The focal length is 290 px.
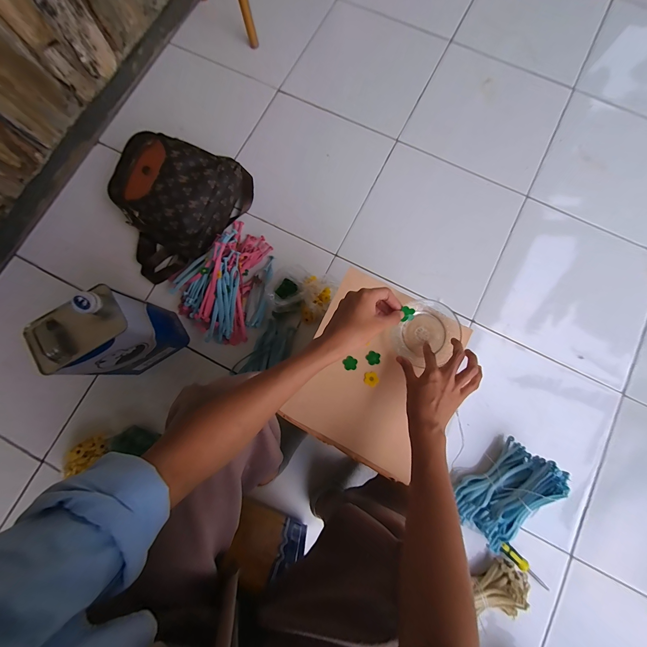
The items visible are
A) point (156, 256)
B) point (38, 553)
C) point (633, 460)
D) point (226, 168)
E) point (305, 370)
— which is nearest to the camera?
point (38, 553)

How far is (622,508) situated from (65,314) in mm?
1781

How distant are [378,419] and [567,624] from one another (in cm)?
113.9

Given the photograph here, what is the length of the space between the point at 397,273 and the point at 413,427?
19.66 inches

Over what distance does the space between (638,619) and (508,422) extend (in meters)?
0.665

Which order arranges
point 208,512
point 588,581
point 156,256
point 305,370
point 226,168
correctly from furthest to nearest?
point 588,581 > point 156,256 > point 226,168 > point 208,512 > point 305,370

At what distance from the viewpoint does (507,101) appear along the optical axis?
898 millimetres

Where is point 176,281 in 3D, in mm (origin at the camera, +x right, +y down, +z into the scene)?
(-374, -106, 731)

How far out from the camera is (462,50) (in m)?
0.857

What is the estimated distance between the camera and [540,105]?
0.864 metres

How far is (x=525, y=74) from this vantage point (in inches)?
33.12

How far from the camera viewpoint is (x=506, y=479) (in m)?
0.620

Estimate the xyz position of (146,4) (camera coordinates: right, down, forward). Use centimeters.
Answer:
(-48.3, -87.0, 78.5)

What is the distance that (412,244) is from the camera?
0.804 m

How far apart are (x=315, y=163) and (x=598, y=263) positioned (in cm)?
85.4

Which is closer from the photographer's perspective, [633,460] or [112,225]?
[112,225]

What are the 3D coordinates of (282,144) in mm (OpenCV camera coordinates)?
(-119, -522, 841)

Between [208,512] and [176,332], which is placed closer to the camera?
[208,512]

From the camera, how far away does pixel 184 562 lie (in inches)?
13.47

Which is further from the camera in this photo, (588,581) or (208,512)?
(588,581)

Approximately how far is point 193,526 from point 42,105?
3.252 ft

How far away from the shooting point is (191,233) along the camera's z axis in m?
0.680

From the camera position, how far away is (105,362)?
0.567 m
